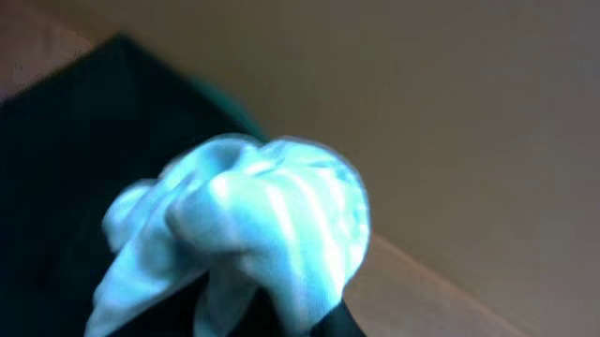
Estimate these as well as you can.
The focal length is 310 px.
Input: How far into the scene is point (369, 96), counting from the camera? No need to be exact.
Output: The z-distance from the camera to point (369, 96) is 0.24 m.
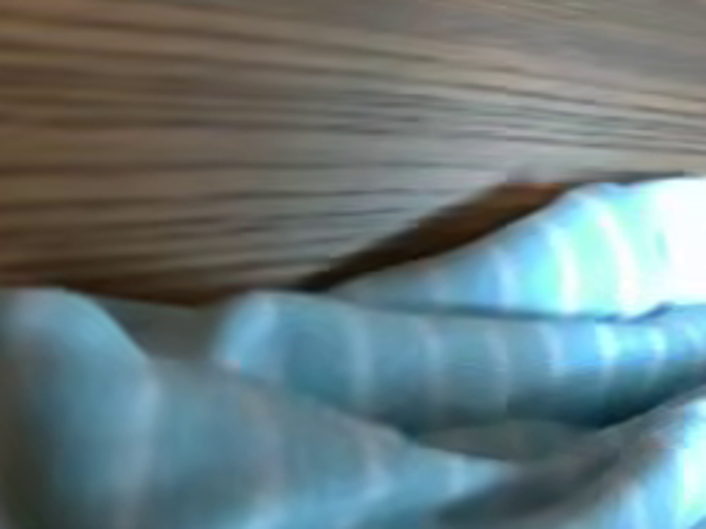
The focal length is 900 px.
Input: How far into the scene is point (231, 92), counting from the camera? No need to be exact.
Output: The z-distance from the camera to point (231, 92) is 0.11 m.
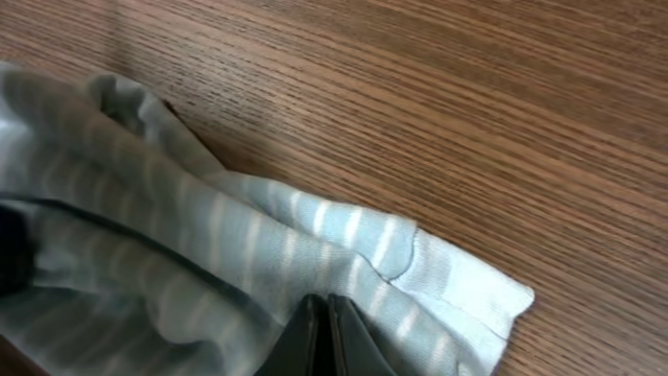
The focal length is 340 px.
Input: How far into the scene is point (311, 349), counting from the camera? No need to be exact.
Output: The z-distance from the camera to point (311, 349) is 0.06 m.
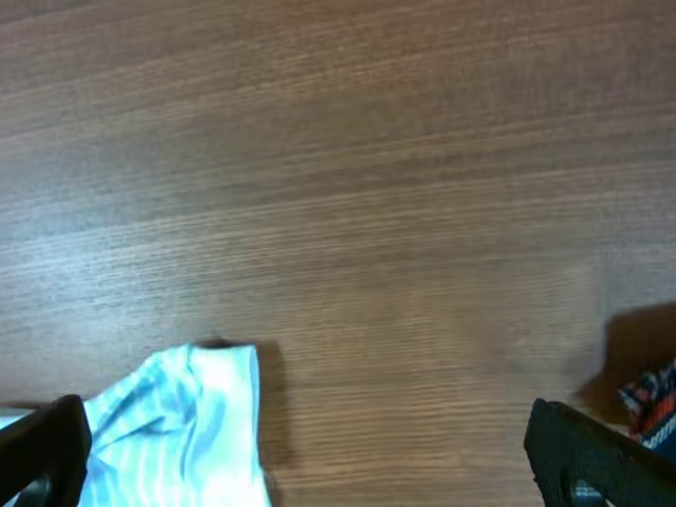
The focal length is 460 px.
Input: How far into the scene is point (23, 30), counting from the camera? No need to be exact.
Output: The z-distance from the camera to point (23, 30) is 0.26 m.
